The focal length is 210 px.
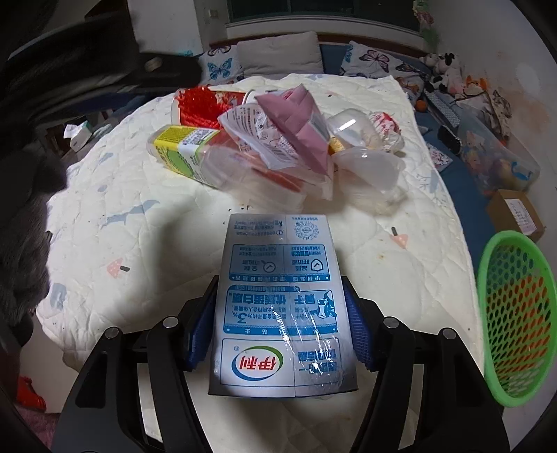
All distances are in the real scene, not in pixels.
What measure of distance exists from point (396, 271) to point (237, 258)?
12.1 centimetres

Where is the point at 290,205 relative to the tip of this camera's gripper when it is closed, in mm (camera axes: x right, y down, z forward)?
(7, -53, 49)

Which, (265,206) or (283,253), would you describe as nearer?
(283,253)

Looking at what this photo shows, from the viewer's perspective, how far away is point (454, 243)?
0.508 ft

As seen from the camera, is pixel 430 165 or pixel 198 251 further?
pixel 430 165

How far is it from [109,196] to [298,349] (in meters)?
0.329

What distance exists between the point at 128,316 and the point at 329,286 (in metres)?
0.169

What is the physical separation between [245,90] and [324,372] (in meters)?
0.551

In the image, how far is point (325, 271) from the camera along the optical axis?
0.341 ft

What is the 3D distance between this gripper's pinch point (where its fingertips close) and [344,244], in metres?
0.068

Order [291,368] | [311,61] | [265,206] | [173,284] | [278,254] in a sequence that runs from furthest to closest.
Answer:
[311,61] > [265,206] > [173,284] > [278,254] > [291,368]

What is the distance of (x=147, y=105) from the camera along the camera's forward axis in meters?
0.536

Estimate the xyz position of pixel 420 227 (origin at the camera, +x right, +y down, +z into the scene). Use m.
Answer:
(0.130, 0.002, 0.170)

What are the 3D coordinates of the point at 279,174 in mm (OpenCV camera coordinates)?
(-1, -36, 151)

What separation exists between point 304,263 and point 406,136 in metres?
0.287

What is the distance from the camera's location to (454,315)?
0.117 meters

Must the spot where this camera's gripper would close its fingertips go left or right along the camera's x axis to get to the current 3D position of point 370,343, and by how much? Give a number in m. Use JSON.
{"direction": "right", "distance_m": 0.033}

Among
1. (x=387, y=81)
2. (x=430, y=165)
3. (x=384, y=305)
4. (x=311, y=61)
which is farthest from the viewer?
(x=311, y=61)

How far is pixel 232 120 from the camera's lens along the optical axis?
165mm

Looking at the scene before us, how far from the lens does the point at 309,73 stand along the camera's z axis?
1.188 meters

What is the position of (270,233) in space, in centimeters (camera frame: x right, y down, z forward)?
(-0.6, 0.5, 12.0)

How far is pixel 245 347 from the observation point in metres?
0.080

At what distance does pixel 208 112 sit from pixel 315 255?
22.1cm

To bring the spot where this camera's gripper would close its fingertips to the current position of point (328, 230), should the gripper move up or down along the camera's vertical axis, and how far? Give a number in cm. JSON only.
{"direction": "up", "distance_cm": 3.3}

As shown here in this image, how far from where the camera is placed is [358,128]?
0.169 meters

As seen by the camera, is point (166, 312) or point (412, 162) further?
point (412, 162)

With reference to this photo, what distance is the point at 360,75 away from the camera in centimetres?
109.7
